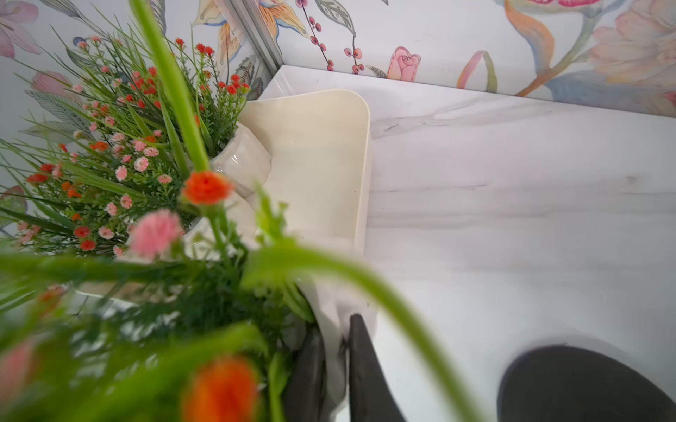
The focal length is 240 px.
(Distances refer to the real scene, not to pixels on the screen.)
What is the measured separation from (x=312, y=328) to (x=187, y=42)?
0.449 meters

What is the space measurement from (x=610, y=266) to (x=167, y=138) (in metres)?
0.407

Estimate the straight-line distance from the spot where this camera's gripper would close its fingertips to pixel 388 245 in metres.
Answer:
0.177

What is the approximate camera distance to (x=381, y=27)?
0.327m

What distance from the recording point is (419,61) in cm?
33.8

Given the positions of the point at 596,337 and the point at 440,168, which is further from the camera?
the point at 440,168

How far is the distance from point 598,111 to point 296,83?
40.6cm

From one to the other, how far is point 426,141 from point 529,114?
0.115 m

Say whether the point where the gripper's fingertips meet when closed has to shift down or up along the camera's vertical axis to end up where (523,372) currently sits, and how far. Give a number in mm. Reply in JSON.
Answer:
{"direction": "down", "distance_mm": 70}

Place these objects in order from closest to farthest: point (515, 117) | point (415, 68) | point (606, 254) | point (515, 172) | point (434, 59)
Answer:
point (606, 254)
point (515, 172)
point (515, 117)
point (434, 59)
point (415, 68)

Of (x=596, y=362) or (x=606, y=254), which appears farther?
(x=606, y=254)

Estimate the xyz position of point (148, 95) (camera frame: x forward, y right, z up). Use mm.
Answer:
(247, -190, 104)

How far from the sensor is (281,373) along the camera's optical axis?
0.223ft

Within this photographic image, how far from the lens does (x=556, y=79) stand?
0.886 feet

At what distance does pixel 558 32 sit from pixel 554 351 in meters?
0.280

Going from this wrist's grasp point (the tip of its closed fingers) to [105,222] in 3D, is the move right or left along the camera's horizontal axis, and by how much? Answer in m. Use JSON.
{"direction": "left", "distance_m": 0.207}

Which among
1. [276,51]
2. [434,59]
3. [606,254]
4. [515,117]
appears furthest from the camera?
[276,51]

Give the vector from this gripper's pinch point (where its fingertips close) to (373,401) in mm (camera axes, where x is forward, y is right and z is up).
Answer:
(-38, 10, 5)

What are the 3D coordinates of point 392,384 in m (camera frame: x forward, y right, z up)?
(0.211, 0.056, -0.152)

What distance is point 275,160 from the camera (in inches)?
14.09

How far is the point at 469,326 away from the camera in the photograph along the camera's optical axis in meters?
0.211

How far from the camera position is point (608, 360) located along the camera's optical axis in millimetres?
170

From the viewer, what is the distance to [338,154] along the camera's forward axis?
1.076 feet

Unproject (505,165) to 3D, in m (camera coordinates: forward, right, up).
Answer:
(0.259, 0.192, 0.038)

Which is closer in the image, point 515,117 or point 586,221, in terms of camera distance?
point 586,221

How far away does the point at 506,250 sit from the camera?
0.740 ft

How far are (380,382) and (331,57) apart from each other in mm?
450
